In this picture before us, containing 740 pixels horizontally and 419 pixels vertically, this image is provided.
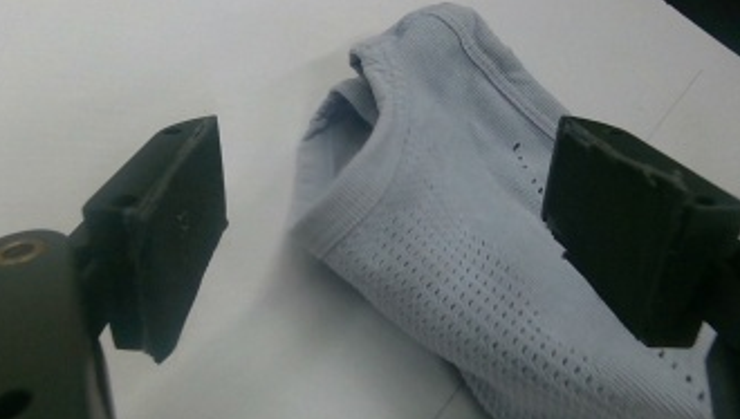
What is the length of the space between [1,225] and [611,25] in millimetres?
373

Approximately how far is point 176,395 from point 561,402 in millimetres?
117

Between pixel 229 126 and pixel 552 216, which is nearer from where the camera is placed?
pixel 552 216

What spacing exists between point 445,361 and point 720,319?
0.108 metres

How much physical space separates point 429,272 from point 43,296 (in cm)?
11.3

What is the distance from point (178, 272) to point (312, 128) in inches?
4.99

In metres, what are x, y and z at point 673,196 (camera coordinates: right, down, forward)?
(0.048, -0.002, 0.078)

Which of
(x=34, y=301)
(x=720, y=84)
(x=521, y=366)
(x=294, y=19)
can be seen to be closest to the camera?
(x=34, y=301)

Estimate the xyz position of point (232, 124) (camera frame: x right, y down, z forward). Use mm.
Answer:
(-56, -35, 195)

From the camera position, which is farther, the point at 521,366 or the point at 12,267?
the point at 521,366

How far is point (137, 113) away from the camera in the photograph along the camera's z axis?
0.183 meters

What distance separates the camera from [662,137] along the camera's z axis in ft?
0.963

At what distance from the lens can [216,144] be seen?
0.102 metres

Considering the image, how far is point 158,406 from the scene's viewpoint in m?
0.138

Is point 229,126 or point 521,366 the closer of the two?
point 521,366

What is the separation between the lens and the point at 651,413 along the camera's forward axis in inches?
6.12

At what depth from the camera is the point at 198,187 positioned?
0.306 feet

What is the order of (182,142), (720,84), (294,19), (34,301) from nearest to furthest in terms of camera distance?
(34,301)
(182,142)
(294,19)
(720,84)

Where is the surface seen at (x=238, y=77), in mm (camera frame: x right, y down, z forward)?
(-57, -58, 209)

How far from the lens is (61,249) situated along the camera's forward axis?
7.1 cm

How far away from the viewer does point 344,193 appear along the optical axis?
0.508 feet

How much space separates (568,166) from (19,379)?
99 millimetres

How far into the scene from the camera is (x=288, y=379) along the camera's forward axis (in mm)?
154
